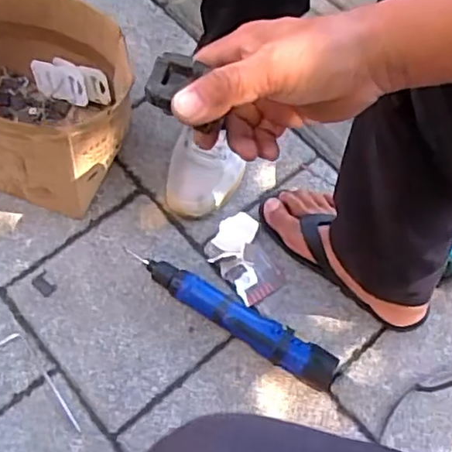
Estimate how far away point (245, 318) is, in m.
0.769
